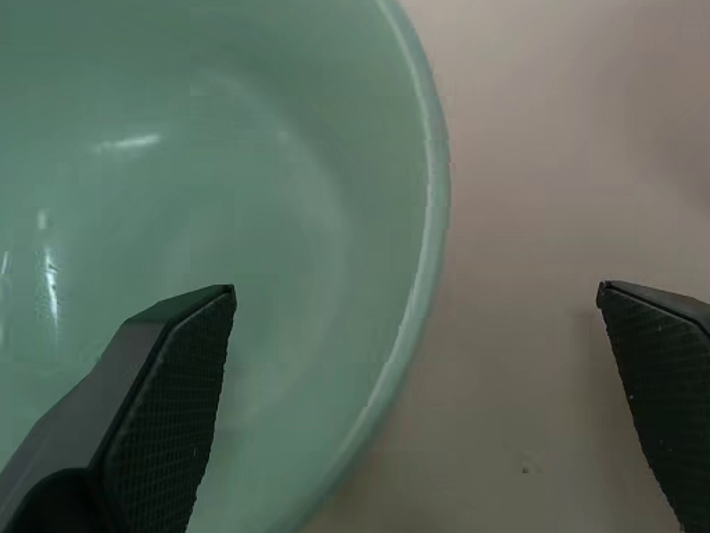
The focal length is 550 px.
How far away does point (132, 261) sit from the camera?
139 millimetres

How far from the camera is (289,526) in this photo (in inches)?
3.01

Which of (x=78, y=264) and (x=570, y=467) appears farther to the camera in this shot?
(x=78, y=264)

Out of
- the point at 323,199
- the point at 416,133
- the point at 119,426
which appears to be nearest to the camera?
the point at 119,426

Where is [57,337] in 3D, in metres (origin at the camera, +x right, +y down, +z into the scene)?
(-0.070, 0.017, 0.131)

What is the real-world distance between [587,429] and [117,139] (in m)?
0.130

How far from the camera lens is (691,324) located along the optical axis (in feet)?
0.238

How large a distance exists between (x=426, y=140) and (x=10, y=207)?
118 millimetres

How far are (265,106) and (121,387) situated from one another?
0.282ft

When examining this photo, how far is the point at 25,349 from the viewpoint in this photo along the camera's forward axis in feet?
0.427

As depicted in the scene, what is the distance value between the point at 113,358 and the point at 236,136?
7.9 centimetres

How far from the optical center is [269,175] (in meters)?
0.132

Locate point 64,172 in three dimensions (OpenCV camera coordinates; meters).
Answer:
(-0.077, -0.025, 0.145)

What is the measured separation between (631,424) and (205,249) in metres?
0.099

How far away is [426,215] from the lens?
82mm

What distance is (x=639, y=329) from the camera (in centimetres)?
8.6

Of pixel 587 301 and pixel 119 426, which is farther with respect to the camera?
pixel 587 301

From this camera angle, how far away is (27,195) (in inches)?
5.68

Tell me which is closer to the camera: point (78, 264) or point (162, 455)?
point (162, 455)

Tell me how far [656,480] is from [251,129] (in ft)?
0.366

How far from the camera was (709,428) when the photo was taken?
0.234 ft

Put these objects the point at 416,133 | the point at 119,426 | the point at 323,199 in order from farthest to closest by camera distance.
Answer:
the point at 323,199 → the point at 416,133 → the point at 119,426

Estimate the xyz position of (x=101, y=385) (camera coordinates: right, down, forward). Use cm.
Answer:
(-3.0, 1.4, 6.6)
